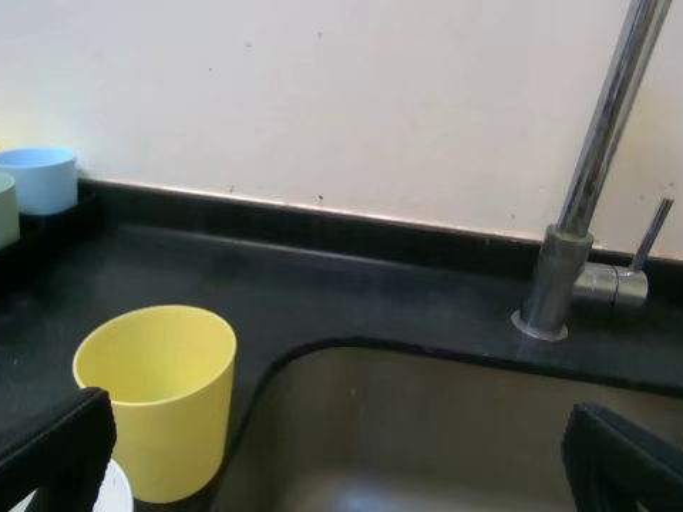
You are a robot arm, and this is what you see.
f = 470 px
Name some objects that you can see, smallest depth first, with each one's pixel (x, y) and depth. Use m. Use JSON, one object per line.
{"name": "yellow cup", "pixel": [167, 371], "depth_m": 0.270}
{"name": "metal faucet", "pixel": [564, 272], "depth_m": 0.376}

